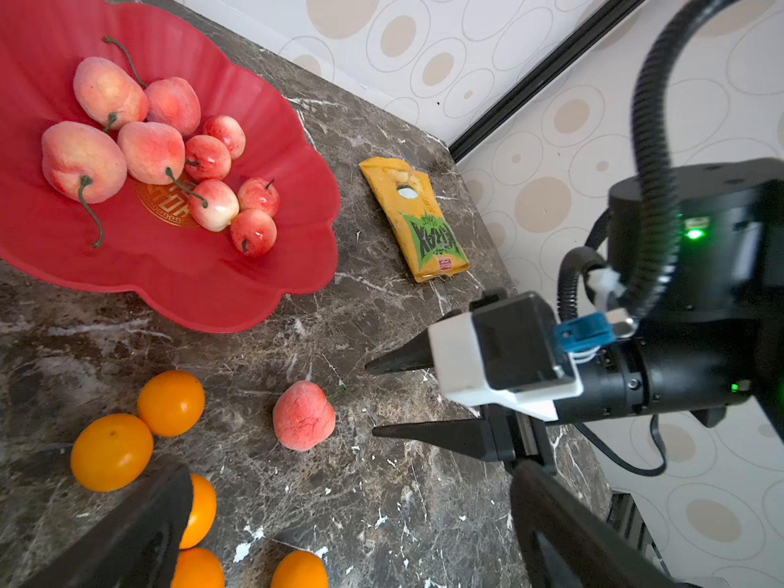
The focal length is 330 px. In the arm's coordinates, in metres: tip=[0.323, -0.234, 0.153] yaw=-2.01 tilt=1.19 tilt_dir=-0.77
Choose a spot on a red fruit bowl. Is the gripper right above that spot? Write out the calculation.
Red fruit bowl: pixel (11, 76)
Going straight down, the gripper lands at: (210, 506)
Offset right in the image ≈ -0.163 m
Offset up in the image ≈ 0.193 m
Image right, in the arm's axes = (cos(yaw), sin(yaw)) = (cos(-2.01), sin(-2.01)) = (-0.425, -0.905)
Image up, in the arm's axes = (-sin(yaw), cos(yaw)) = (0.905, -0.425)
Move = offset right × image right + offset up × image up = -0.163 × (-0.425, -0.905) + 0.193 × (0.905, -0.425) = (0.244, 0.065) m
Target = tip + move = (0.323, -0.234) + (0.244, 0.065) = (0.567, -0.169) m
Length of the move = √(0.244² + 0.065²) = 0.253 m
Lined up (within 0.02 m)? 0.253 ≥ 0.02, so no
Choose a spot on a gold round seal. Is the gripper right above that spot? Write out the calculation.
Gold round seal: pixel (158, 202)
Going straight down, the gripper lands at: (210, 506)
Offset right in the image ≈ -0.074 m
Offset up in the image ≈ 0.182 m
Image right, in the arm's axes = (cos(yaw), sin(yaw)) = (cos(-2.01), sin(-2.01)) = (-0.425, -0.905)
Image up, in the arm's axes = (-sin(yaw), cos(yaw)) = (0.905, -0.425)
Move = offset right × image right + offset up × image up = -0.074 × (-0.425, -0.905) + 0.182 × (0.905, -0.425) = (0.196, -0.010) m
Target = tip + move = (0.323, -0.234) + (0.196, -0.010) = (0.519, -0.244) m
Length of the move = √(0.196² + (-0.010)²) = 0.196 m
Lined up (within 0.02 m)? 0.196 ≥ 0.02, so no
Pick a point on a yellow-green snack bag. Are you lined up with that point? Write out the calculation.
Yellow-green snack bag: pixel (413, 217)
Going straight down, the gripper lands at: (210, 506)
Offset right in the image ≈ 0.200 m
Offset up in the image ≈ 0.324 m
Image right, in the arm's axes = (cos(yaw), sin(yaw)) = (cos(-2.01), sin(-2.01)) = (-0.425, -0.905)
Image up, in the arm's axes = (-sin(yaw), cos(yaw)) = (0.905, -0.425)
Move = offset right × image right + offset up × image up = 0.200 × (-0.425, -0.905) + 0.324 × (0.905, -0.425) = (0.208, -0.319) m
Target = tip + move = (0.323, -0.234) + (0.208, -0.319) = (0.531, -0.553) m
Length of the move = √(0.208² + (-0.319)²) = 0.381 m
Lined up (within 0.02 m)? 0.381 ≥ 0.02, so no
